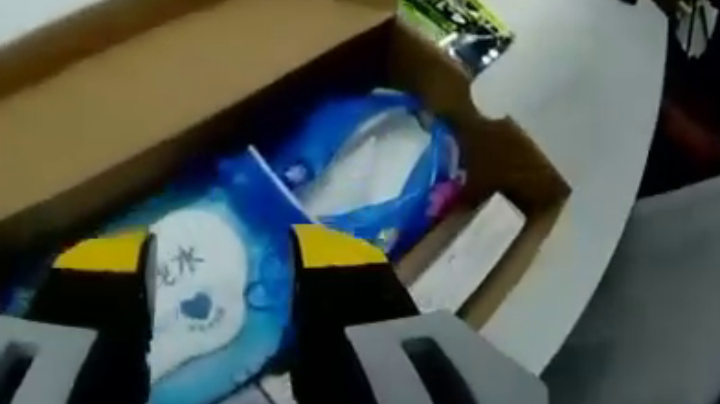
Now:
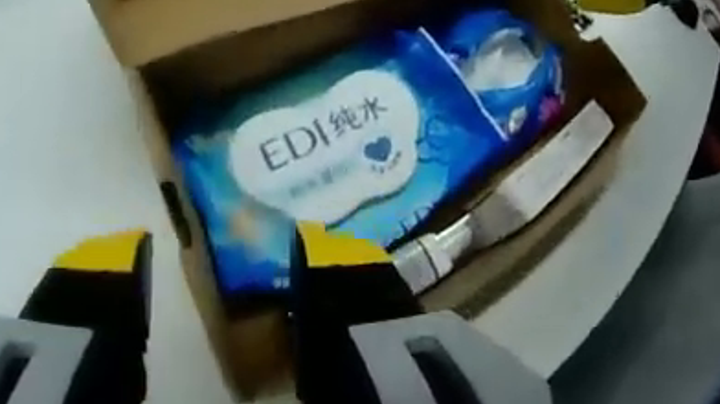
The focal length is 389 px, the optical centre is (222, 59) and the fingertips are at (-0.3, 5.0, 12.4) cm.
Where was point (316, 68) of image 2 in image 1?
[130, 213]
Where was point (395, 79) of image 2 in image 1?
[219, 218]
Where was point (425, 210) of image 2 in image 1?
[257, 366]
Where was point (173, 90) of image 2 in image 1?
out of view
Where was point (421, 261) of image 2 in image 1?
out of view
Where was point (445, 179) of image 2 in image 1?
[281, 330]
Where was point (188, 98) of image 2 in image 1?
[3, 258]
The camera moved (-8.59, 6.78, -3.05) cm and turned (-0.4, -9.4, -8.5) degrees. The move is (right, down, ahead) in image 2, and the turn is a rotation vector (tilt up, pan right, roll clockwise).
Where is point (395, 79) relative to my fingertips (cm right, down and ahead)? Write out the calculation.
Same point in image 1: (219, 218)
Lens distortion: small
Corrected for the turn = (219, 218) rotated by (0.4, 9.4, 8.5) degrees = (259, 219)
Parallax in y = 219 − 79 = 140 px
Pixels from centre = 219 − 59 = 160 px
Depth = (focal length × move down − pixels from centre × move ahead) / parallax = (389 × 6.78 − 160 × (-3.05)) / 140 = (2637.42 − (-488)) / 140 = 3125.42 / 140 = 22.3 cm
Right of the camera ≈ 10.8 cm
Down from the camera ≈ 1.3 cm
Offset = (right, down, depth) − fingertips = (10.8, 1.3, 22.3) − (-0.3, 5.0, 12.4) = (11.1, -3.7, 9.9) cm
Between the fingers? no
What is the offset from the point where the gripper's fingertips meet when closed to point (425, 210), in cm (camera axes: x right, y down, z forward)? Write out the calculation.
Same point in image 1: (257, 366)
Lens distortion: too large to triangulate
Depth by eye ≈ 16.9 cm
Right of the camera ≈ 10.4 cm
Down from the camera ≈ 7.7 cm
Offset = (right, down, depth) − fingertips = (10.4, 7.7, 16.9) − (-0.3, 5.0, 12.4) = (10.7, 2.7, 4.5) cm
Between the fingers? no
